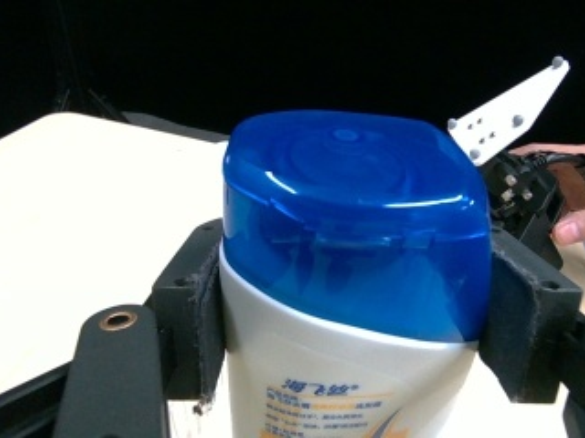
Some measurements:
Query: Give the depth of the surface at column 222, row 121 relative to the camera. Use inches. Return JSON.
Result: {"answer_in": 48.7}
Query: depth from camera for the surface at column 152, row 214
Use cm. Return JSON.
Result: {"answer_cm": 34.7}
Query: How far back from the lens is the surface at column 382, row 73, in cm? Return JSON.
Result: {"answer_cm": 91.9}
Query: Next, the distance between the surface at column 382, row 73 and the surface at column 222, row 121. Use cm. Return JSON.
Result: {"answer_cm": 53.6}
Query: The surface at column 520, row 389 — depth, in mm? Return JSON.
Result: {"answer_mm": 73}
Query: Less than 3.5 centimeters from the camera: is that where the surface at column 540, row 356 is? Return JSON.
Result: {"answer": false}
